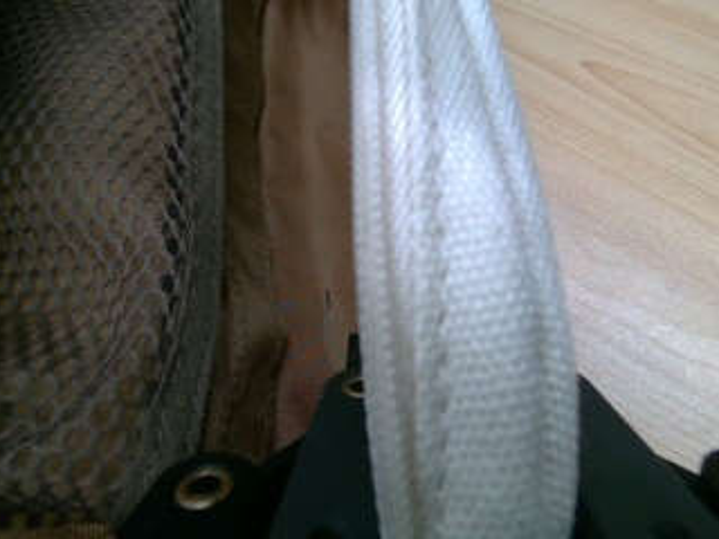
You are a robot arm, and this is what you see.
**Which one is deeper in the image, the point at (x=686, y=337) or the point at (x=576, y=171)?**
The point at (x=576, y=171) is more distant.

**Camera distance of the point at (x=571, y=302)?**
The camera is 140 millimeters from the point at (x=571, y=302).

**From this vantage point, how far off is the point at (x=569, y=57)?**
That's 172 millimeters.

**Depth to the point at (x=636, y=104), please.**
It's about 161 millimeters away.

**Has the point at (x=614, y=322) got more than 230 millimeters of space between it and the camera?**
Nope

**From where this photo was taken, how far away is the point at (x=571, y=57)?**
Approximately 172 millimeters.

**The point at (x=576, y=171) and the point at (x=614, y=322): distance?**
About 51 millimeters, straight-line.

